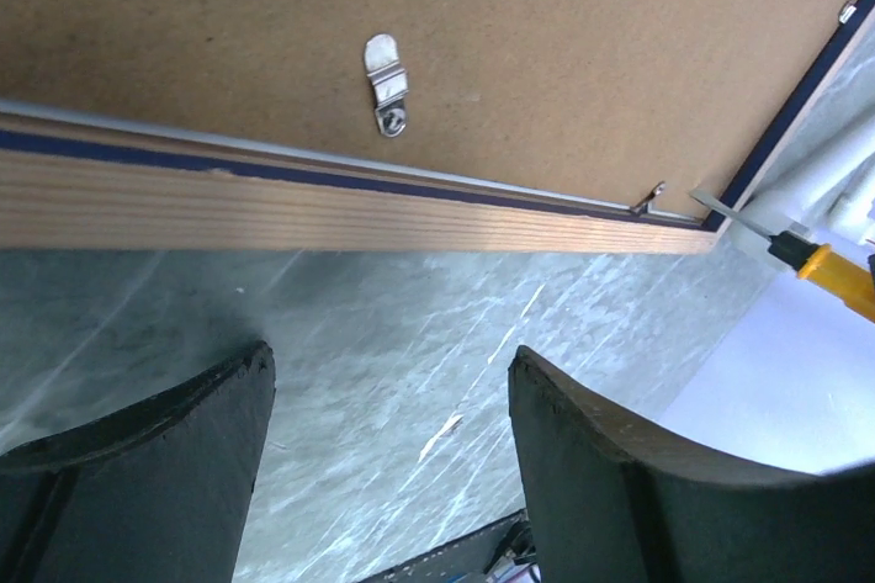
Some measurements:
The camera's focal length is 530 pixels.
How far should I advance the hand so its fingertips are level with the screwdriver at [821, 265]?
8.0 centimetres
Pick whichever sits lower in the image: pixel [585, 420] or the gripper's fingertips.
pixel [585, 420]
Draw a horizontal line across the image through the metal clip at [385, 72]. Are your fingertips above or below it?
below
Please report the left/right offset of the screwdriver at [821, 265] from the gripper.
19.0 centimetres to the right
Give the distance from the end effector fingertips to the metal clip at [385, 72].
7.4 centimetres
